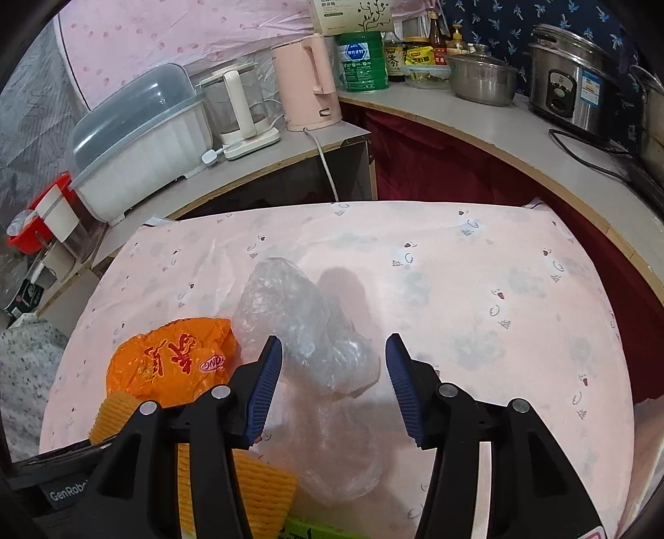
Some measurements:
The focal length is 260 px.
[INFO] viewer distance to the point at x=264, y=352: 0.099 metres
[INFO] the point at x=491, y=433 z-depth: 0.061 metres
[INFO] less depth (the point at x=297, y=442 vs the point at x=129, y=251): The point at x=297, y=442
[INFO] the point at x=272, y=447 distance from viewpoint: 0.131 metres
[INFO] depth at the point at x=184, y=361: 0.146 metres
[INFO] 3D distance between the point at x=264, y=352 and the point at x=297, y=442: 0.076 metres
[INFO] depth at the point at x=362, y=429: 0.132 metres
[INFO] distance the point at x=362, y=429 to the point at x=184, y=361: 0.123 metres
